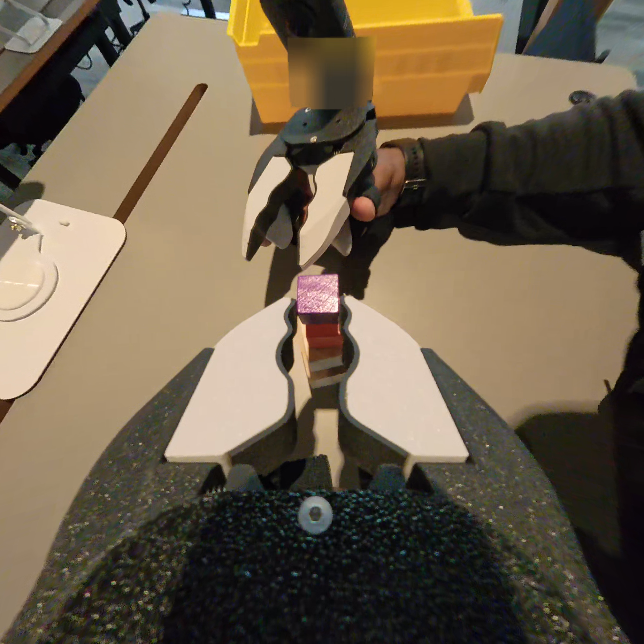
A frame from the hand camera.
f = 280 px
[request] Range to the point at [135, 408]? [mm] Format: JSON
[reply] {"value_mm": 273}
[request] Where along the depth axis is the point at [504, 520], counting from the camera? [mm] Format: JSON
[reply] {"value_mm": 54}
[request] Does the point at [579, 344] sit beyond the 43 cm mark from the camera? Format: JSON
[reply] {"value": false}
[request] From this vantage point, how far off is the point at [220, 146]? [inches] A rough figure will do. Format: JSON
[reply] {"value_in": 15}
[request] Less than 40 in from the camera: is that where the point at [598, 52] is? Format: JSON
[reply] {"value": false}
